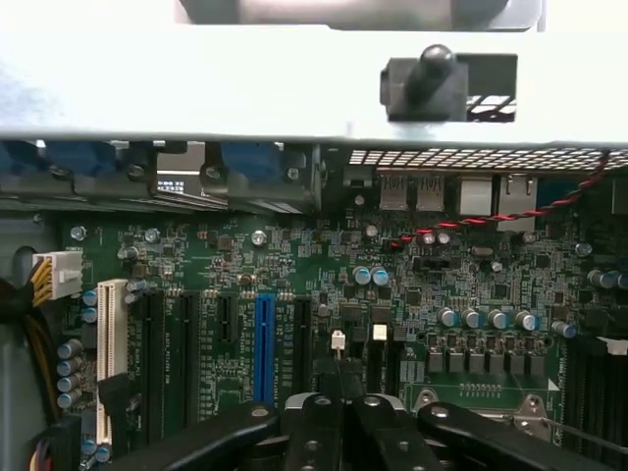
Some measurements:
which farther the surface at column 271, row 223 or the surface at column 369, row 432: surface at column 271, row 223
farther object (the surface at column 183, row 449 | the surface at column 560, row 246): surface at column 560, row 246
depth at the surface at column 544, row 96 (mm): 56
the surface at column 111, row 259 depth (mm): 213
the surface at column 571, row 45 depth value (mm): 55
